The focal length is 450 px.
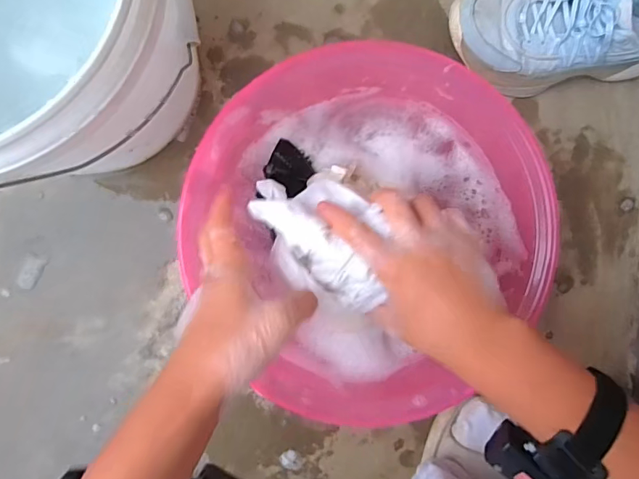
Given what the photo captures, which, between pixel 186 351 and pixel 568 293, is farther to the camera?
pixel 568 293

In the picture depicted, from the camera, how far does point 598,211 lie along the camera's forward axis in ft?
1.758

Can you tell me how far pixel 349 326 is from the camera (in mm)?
463

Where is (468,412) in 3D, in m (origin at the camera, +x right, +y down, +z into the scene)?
(0.175, 0.196, 0.520)

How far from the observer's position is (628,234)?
0.541 meters

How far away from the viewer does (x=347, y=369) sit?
46.0cm

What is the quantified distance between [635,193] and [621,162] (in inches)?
1.86

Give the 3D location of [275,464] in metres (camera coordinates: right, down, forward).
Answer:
(-0.043, 0.248, 0.540)

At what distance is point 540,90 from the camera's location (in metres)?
0.514

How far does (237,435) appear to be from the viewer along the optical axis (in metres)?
0.536

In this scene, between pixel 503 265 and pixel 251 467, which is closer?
pixel 503 265

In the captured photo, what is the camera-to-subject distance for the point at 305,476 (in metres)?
0.543

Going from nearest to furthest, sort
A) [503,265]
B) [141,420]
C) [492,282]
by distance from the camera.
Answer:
1. [141,420]
2. [492,282]
3. [503,265]

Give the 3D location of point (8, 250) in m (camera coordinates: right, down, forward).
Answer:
(-0.316, 0.008, 0.514)

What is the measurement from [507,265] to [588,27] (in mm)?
272

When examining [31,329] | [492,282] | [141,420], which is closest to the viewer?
[141,420]

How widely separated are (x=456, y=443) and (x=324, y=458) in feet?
0.492

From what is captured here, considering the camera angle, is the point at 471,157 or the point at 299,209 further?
the point at 471,157

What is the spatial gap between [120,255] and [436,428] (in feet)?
1.319

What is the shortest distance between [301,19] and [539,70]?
11.16 inches

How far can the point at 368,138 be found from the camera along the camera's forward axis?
47.6 centimetres

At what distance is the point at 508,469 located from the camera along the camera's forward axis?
1.108 ft

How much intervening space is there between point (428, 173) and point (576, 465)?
0.994ft
